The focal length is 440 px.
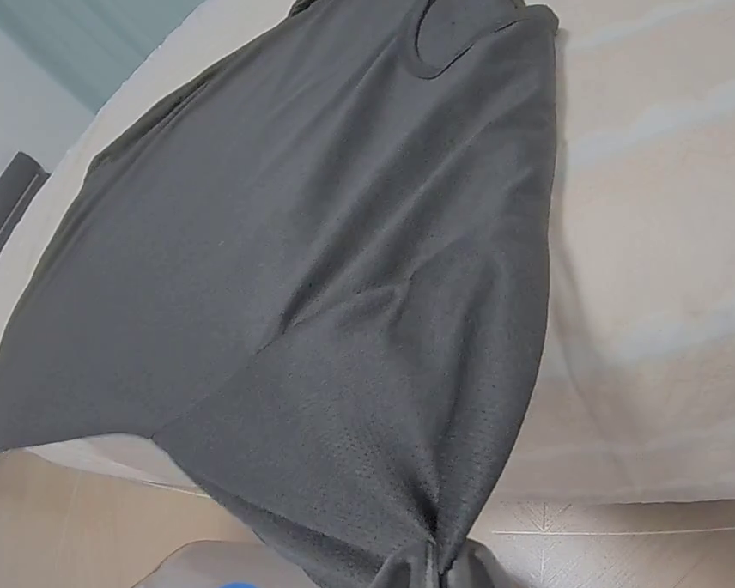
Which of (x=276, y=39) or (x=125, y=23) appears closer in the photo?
(x=276, y=39)

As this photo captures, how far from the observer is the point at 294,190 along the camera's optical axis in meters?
0.227

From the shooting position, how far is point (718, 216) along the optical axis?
0.108 m

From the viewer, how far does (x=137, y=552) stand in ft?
2.584

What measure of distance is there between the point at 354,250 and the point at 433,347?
7.2cm

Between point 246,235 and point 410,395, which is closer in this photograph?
point 410,395

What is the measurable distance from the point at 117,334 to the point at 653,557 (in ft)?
1.719

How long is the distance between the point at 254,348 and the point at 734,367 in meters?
0.183

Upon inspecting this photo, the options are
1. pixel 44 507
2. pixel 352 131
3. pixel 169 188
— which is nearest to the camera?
pixel 352 131

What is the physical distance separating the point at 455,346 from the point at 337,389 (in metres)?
0.042

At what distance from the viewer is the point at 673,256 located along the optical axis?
0.114m

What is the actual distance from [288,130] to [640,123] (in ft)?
0.666

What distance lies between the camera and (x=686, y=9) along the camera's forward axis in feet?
0.505

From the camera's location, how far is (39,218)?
0.791 meters

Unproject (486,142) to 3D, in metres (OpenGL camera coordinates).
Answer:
(0.044, 0.058, -0.160)

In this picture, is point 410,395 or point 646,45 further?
point 646,45

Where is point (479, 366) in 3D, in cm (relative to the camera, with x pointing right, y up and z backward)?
(2.9, -1.9, -11.4)

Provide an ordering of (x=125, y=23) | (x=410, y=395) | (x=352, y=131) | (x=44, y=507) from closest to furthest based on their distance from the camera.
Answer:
(x=410, y=395) < (x=352, y=131) < (x=44, y=507) < (x=125, y=23)

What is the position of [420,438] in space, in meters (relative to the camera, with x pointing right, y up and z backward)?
(0.013, -0.037, -0.110)

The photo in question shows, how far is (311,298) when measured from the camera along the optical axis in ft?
0.611

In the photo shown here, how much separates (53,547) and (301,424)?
1.363m

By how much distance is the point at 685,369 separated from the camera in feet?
0.388

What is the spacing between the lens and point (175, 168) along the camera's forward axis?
358mm
